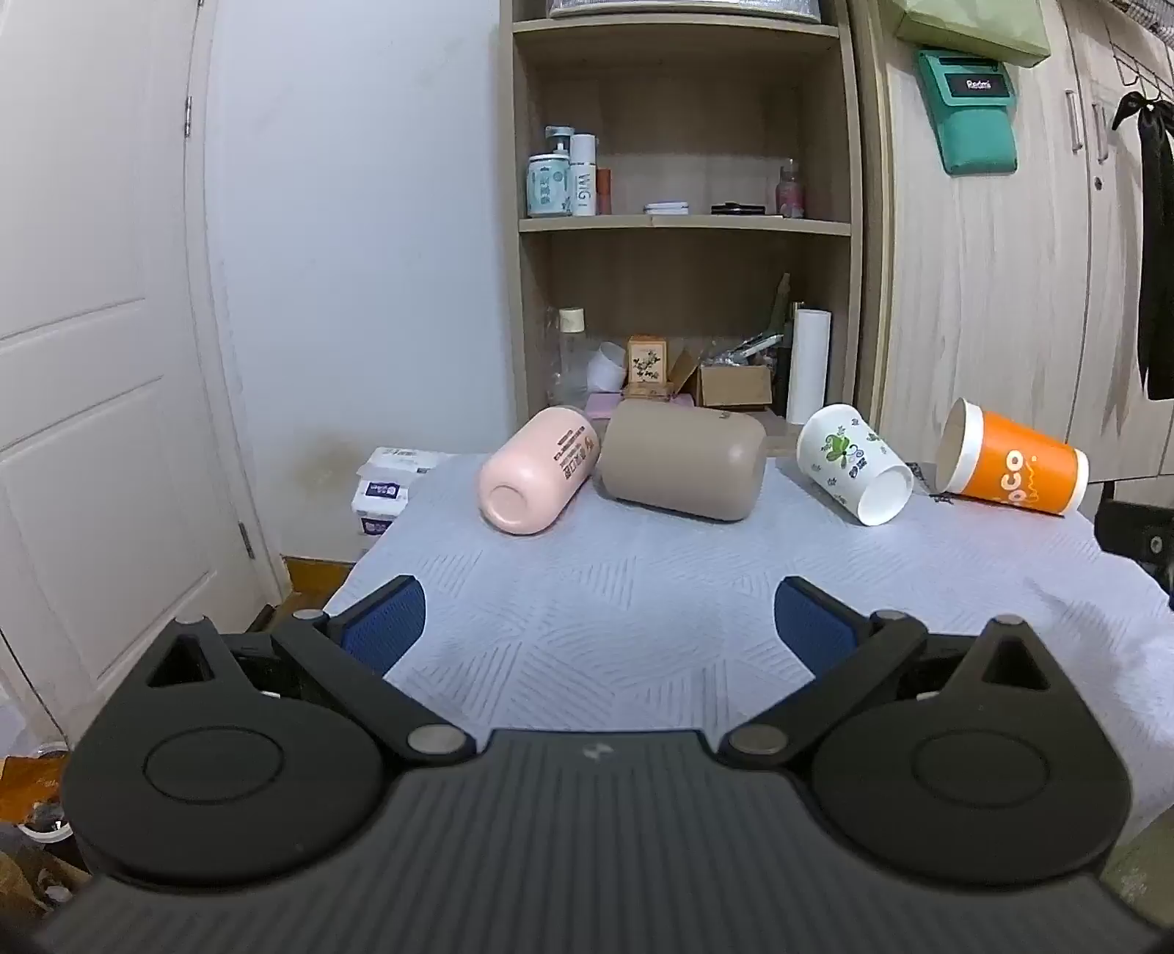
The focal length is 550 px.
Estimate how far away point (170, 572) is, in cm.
94.5
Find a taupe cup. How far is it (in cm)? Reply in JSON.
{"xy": [683, 463], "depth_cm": 36.4}
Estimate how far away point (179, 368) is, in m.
0.982
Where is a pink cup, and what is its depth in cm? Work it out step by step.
Position in the image: (536, 470)
Edges: (507, 440), (569, 502)
Apparent size = √((569 - 507)² + (502 - 440)²) = 88 px
True size ≈ 5.9 cm
Distance = focal length · true size / apparent size = 550 · 5.9 / 88 = 36.9 cm
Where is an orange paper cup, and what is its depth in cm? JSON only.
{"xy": [1017, 467], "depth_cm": 34.0}
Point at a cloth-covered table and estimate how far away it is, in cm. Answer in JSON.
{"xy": [624, 632], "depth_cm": 27.4}
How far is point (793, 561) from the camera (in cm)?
32.9
